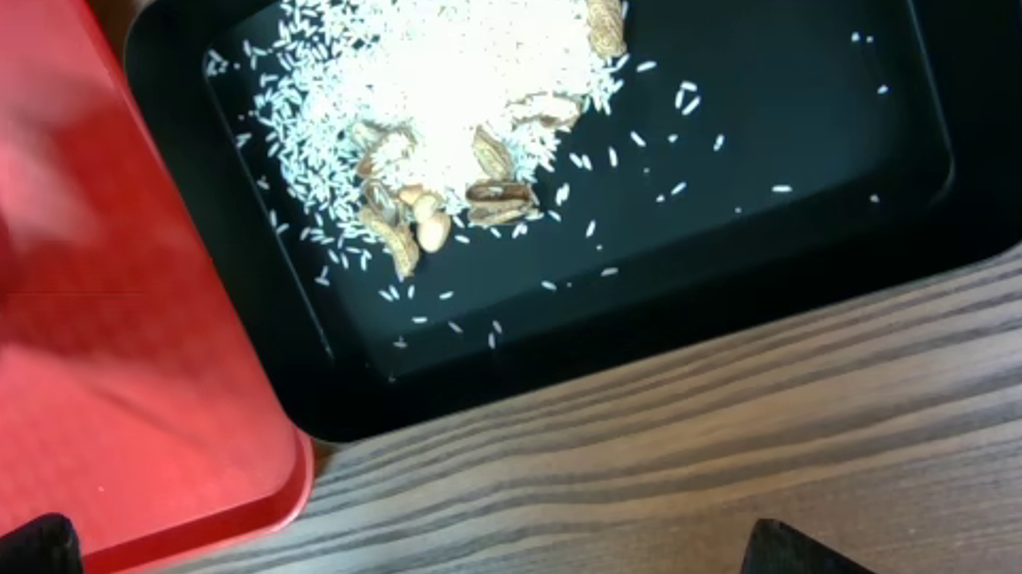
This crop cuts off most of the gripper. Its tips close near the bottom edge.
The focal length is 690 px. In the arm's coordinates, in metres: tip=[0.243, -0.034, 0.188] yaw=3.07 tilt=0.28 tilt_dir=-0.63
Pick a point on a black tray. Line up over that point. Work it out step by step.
Black tray: at (918, 169)
Going straight down, the gripper lands at: (529, 255)
Offset right in the image ≈ 0.131 m
Offset up in the image ≈ 0.037 m
Image right, in the arm's axes = (cos(yaw), sin(yaw)) = (cos(3.07), sin(3.07)) = (-0.997, 0.072)
Image up, in the arm's axes = (-sin(yaw), cos(yaw)) = (-0.072, -0.997)
Move = offset right × image right + offset up × image up = 0.131 × (-0.997, 0.072) + 0.037 × (-0.072, -0.997) = (-0.133, -0.027) m
Goal = tip + move = (0.243, -0.034) + (-0.133, -0.027) = (0.110, -0.061) m
Length of the move = √((-0.133)² + (-0.027)²) = 0.136 m
Lined up before moving (within 0.02 m)? 0.136 ≥ 0.02, so no
